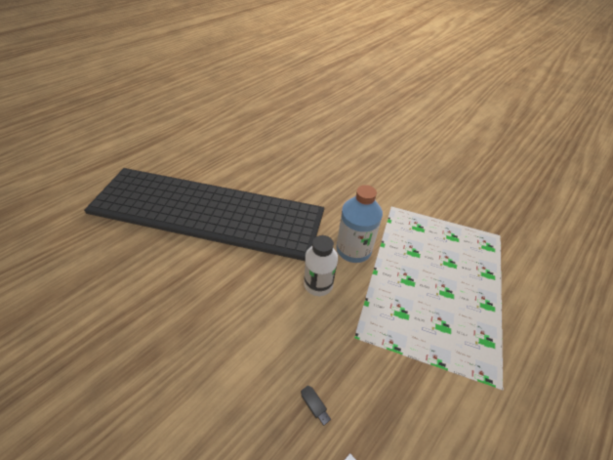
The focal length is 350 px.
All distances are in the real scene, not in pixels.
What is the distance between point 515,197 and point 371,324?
452 mm

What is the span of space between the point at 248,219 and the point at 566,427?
556 millimetres

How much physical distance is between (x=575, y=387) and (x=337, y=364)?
1.084 feet

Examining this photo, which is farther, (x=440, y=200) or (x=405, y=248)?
(x=440, y=200)

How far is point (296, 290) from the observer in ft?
1.868

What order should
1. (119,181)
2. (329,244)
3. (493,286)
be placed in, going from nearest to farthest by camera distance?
(329,244)
(493,286)
(119,181)

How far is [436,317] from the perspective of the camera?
546 millimetres

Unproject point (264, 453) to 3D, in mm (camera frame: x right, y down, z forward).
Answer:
(-51, 268, 420)

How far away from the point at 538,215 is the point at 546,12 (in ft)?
4.655

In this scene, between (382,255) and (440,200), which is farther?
(440,200)

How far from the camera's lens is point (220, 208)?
0.661 metres

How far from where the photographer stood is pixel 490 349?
516 millimetres

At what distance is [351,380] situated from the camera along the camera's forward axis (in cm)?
47.9

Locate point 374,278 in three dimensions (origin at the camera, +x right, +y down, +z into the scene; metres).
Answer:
(0.115, 0.082, 0.590)

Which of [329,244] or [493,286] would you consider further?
[493,286]

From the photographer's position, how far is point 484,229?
675mm

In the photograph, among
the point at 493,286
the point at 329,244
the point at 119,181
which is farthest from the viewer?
the point at 119,181

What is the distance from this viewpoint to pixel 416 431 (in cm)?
44.1

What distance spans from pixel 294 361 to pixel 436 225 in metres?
0.380

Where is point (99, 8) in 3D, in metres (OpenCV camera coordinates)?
(-0.828, -0.885, 1.389)

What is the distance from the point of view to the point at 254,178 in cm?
74.8

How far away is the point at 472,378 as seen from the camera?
19.16 inches

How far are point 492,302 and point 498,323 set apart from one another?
0.038 metres
